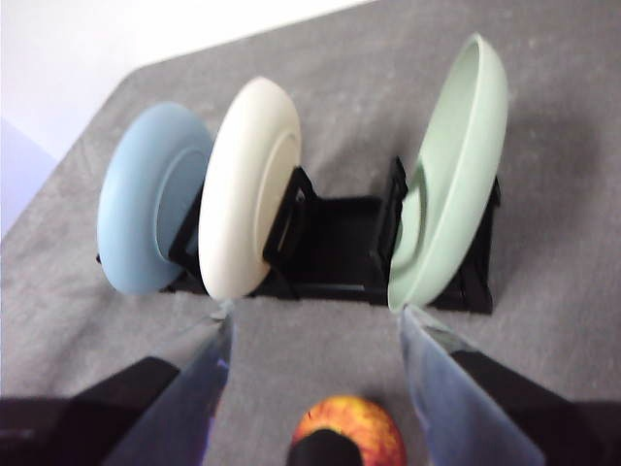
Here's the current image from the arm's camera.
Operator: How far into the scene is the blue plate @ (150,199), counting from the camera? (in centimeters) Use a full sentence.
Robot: Looking through the camera, the blue plate @ (150,199) is about 38.8 cm away.
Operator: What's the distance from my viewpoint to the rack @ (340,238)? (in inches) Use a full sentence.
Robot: The rack @ (340,238) is at a depth of 17.7 in.
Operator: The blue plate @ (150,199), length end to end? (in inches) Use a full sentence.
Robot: Measured along its longest side, the blue plate @ (150,199) is about 7.2 in.
